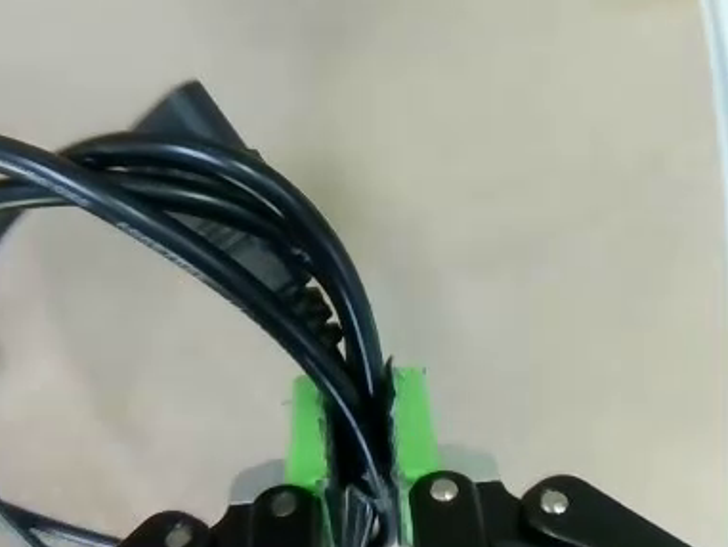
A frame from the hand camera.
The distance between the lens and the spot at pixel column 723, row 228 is 25.4 centimeters.
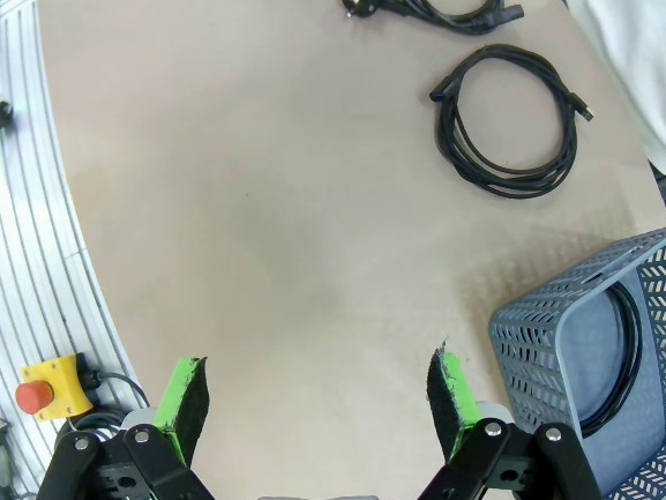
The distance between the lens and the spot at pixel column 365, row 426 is 34.5 centimeters.
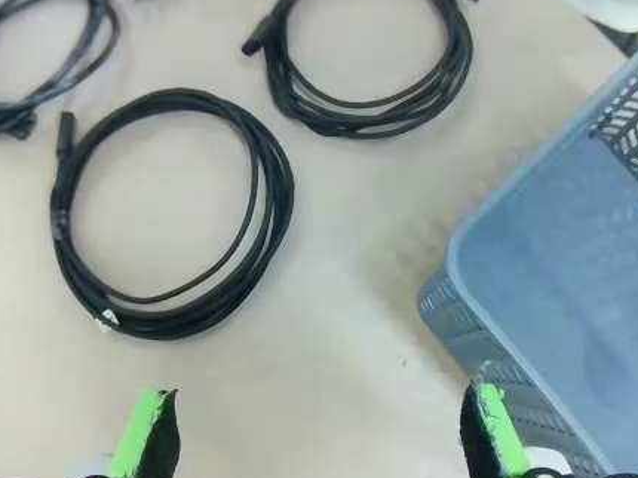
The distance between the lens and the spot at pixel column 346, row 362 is 33.5 centimeters.
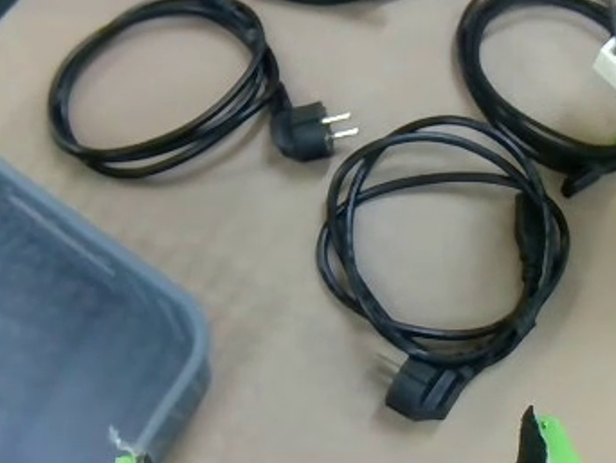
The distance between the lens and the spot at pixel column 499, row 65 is 46.4 centimeters.
